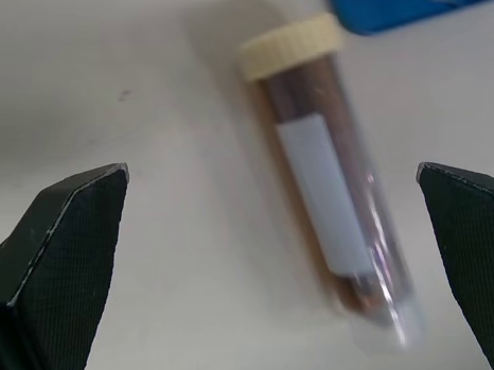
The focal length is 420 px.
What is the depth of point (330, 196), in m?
0.14
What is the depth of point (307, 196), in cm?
14.3
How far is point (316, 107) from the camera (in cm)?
13.5
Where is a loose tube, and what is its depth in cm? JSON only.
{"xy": [325, 194], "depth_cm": 14.0}
